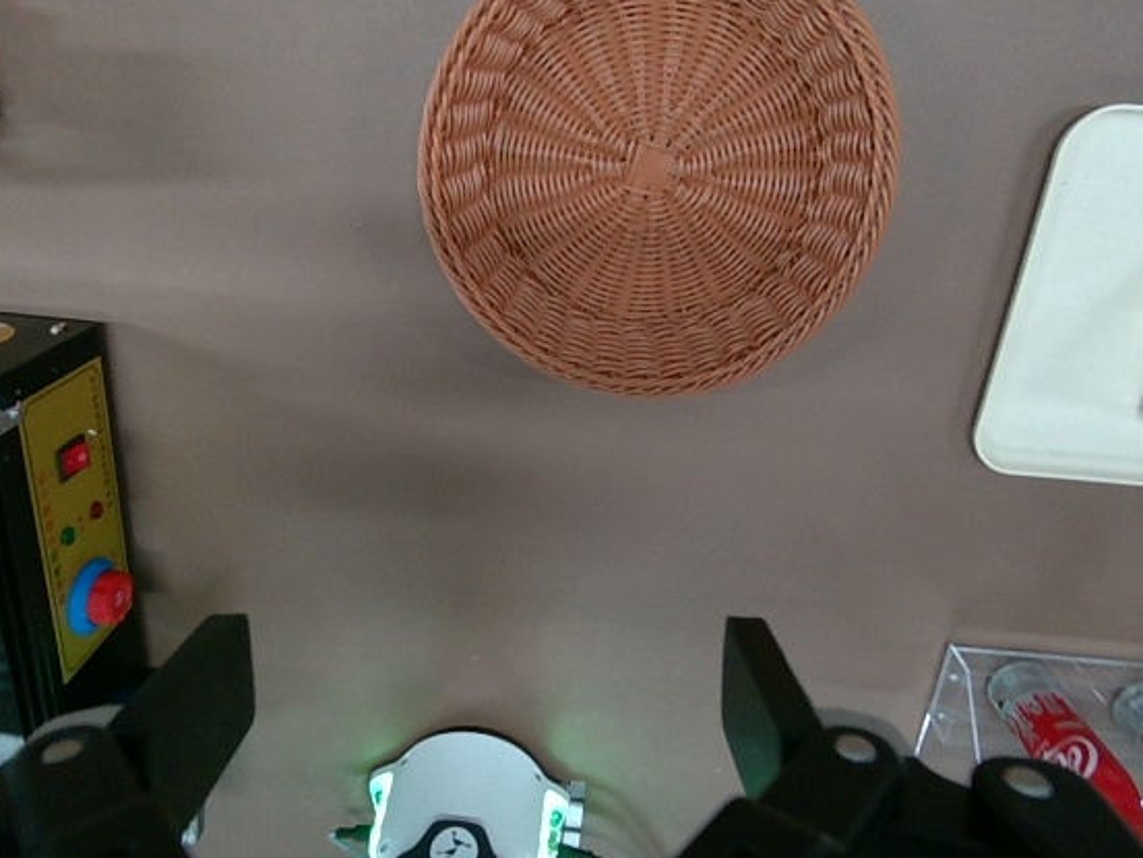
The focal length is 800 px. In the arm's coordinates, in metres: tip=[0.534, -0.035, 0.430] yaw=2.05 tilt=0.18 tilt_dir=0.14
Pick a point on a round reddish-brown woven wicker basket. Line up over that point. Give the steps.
Round reddish-brown woven wicker basket: pixel (660, 135)
Spot straight below the gripper: (566, 251)
Offset right in the image: about 0.062 m
Offset up in the image: about 0.077 m
Image right, in the arm's axes = (cos(yaw), sin(yaw)) = (cos(2.05), sin(2.05)) = (-0.461, 0.887)
Image up, in the arm's axes = (-sin(yaw), cos(yaw)) = (-0.887, -0.461)
Move = offset right * image right + offset up * image up = 0.062 * (-0.461, 0.887) + 0.077 * (-0.887, -0.461) = (-0.097, 0.019) m
Target = tip + move = (0.534, -0.035) + (-0.097, 0.019) = (0.437, -0.016) m
Distance to move = sqrt((-0.097)^2 + 0.019^2) = 0.099 m
Already lined up (within 0.02 m)? 0.099 >= 0.02, so no
